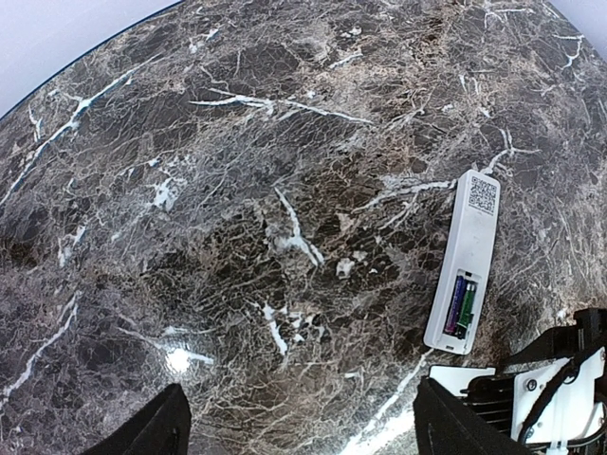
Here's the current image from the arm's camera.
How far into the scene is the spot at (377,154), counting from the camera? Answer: 27.0 centimetres
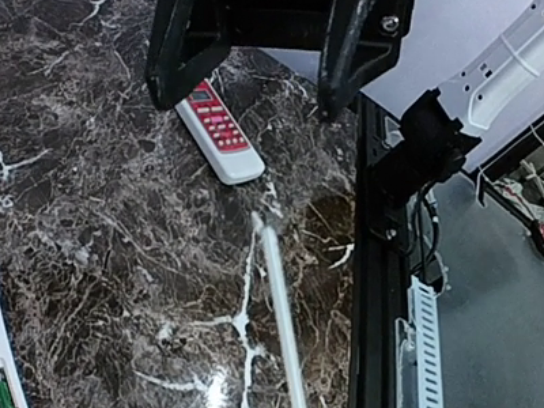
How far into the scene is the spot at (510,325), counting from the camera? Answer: 59.9 centimetres
